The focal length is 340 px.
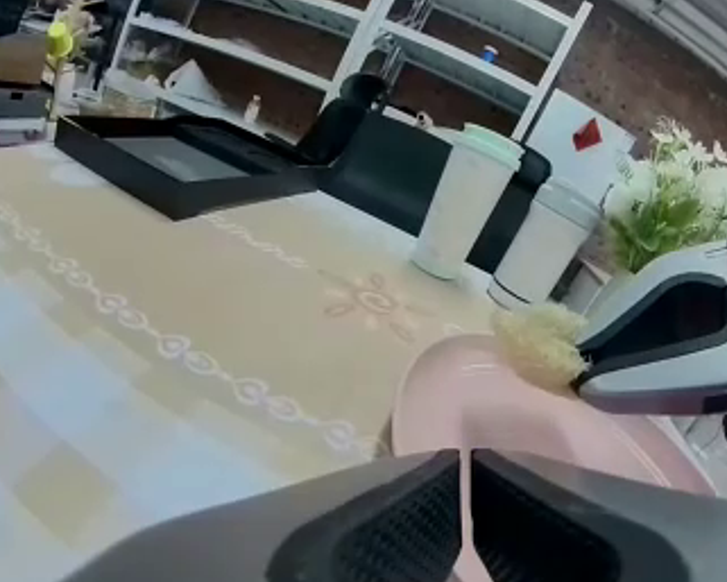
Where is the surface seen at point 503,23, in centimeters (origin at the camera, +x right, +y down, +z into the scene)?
(77.1, -169.1, 167.5)

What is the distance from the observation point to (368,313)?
293 mm

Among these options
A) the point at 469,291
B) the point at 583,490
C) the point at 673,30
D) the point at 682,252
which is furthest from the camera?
the point at 673,30

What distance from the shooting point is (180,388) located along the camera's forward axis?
167 millimetres

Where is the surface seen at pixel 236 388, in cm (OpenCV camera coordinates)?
(-6.8, 5.0, 18.0)

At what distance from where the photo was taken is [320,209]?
1.621 ft

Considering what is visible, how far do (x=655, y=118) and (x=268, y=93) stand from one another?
2756mm

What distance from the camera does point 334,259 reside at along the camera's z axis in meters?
0.363

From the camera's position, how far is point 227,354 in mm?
198

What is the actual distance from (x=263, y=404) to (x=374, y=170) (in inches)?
51.76

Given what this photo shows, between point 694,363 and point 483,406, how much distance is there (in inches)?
5.49

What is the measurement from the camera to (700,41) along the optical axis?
1194 mm

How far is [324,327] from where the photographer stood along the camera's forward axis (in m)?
0.254

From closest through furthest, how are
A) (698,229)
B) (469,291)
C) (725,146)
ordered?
(698,229)
(469,291)
(725,146)

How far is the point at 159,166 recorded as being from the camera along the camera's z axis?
388 mm

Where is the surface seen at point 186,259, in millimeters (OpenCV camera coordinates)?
(-137, -23, 264)

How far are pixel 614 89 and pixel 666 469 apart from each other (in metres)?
2.573

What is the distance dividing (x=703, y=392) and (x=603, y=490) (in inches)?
3.43

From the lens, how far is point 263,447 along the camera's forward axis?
6.11 inches

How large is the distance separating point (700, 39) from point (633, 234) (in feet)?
8.344

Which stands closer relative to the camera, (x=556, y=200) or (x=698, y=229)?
(x=698, y=229)

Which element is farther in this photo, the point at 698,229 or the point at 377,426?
the point at 698,229

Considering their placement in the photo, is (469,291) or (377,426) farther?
(469,291)
